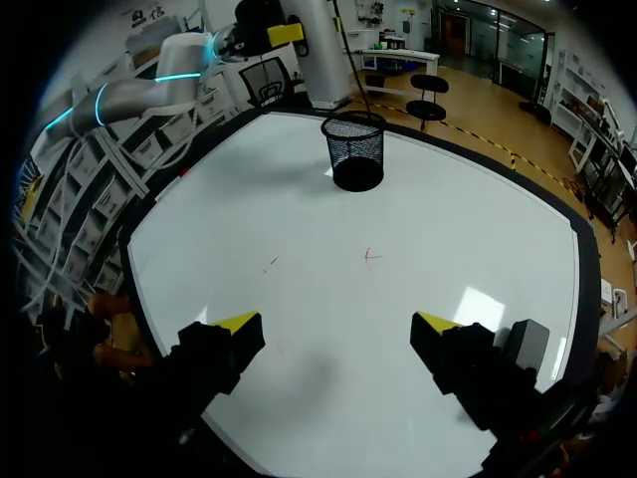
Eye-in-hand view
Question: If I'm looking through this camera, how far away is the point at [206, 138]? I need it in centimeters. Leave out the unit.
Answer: 56.1

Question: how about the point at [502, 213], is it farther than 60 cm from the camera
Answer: No

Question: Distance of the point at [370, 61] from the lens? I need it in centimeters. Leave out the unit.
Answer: 335.0

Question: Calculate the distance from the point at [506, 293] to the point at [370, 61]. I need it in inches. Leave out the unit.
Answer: 203.2

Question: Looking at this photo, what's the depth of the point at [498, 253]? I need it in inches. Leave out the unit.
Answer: 8.6

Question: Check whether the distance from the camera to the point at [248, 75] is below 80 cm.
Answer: No

